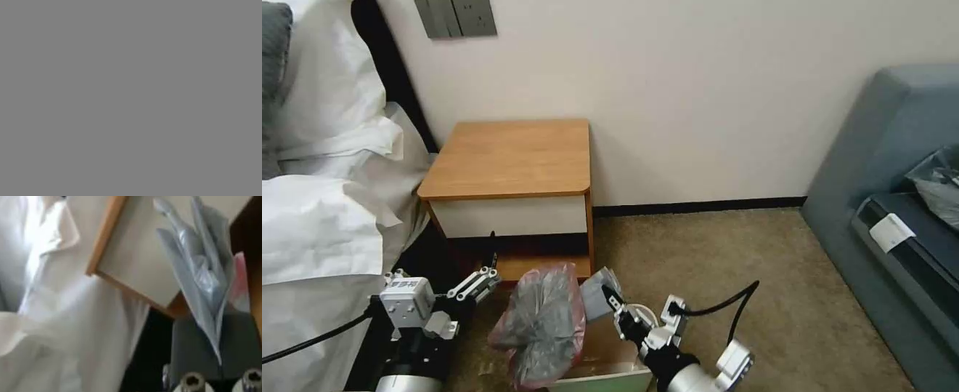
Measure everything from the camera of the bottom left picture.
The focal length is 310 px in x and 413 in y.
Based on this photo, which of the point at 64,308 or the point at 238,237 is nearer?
the point at 64,308

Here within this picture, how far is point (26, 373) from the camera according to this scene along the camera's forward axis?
19.31 inches

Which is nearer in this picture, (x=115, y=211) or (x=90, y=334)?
(x=115, y=211)

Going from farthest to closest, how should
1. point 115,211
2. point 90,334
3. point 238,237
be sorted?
1. point 238,237
2. point 90,334
3. point 115,211

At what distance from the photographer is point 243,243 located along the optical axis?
796 mm

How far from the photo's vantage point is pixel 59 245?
0.674 metres

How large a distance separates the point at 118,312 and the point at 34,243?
0.230m

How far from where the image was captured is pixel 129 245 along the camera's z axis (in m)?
0.519

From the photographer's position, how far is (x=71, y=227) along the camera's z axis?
0.691 metres

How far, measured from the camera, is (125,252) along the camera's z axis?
533 mm

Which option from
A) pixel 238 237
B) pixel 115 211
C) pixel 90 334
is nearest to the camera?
pixel 115 211

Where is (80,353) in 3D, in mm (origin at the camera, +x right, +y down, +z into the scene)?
(-86, 78, 577)

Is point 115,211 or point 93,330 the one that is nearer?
point 115,211

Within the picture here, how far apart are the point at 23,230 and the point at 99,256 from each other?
294 mm

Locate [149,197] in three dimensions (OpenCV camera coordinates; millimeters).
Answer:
(27, -105, 445)

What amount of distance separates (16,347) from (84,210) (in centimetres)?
35.0

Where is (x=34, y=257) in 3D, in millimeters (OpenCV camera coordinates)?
(-201, -60, 703)

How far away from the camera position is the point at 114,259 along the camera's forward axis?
0.552 meters

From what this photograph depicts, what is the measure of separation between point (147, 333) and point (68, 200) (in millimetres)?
304

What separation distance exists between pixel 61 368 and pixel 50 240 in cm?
24.8

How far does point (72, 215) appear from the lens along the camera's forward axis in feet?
2.340

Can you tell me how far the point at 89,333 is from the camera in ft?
1.981

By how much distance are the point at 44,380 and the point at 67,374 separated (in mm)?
33
